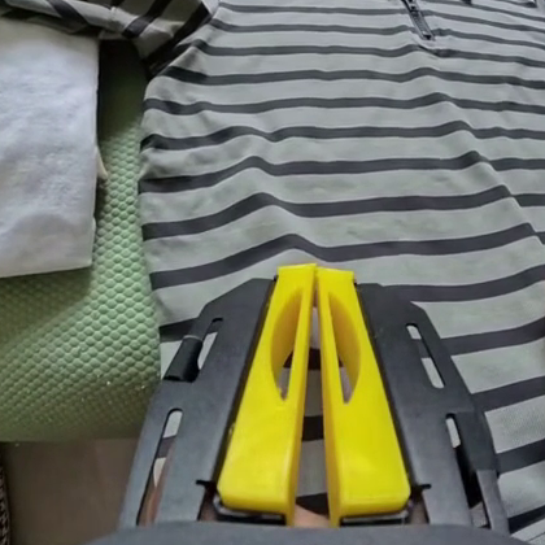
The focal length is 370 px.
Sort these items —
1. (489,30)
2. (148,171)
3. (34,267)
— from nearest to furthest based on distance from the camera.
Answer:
1. (34,267)
2. (148,171)
3. (489,30)

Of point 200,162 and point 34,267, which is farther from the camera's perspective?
point 200,162

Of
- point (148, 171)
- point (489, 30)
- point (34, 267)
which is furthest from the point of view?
point (489, 30)

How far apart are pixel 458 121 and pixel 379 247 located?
14.0 cm

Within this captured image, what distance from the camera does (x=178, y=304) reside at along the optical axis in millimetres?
212

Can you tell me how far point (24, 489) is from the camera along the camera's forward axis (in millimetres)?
536

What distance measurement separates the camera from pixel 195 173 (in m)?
0.242

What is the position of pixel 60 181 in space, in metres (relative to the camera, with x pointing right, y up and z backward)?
(-0.134, 0.057, -0.206)

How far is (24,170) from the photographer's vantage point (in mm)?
196

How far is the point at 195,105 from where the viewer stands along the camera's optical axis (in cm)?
26.3

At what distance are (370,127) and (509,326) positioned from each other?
175mm

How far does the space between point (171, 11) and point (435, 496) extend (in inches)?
13.98

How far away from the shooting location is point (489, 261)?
215 millimetres

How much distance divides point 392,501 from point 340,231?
18.8cm

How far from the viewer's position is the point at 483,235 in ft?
0.728

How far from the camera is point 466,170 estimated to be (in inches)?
9.49

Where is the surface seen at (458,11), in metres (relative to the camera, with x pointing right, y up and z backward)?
(0.202, 0.305, -0.320)

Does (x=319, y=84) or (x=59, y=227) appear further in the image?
(x=319, y=84)

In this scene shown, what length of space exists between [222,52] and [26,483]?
30.28 inches

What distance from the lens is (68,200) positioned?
209 mm

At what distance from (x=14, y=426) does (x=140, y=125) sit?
0.805 feet

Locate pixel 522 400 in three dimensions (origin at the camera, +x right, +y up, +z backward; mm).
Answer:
(145, -75, -172)
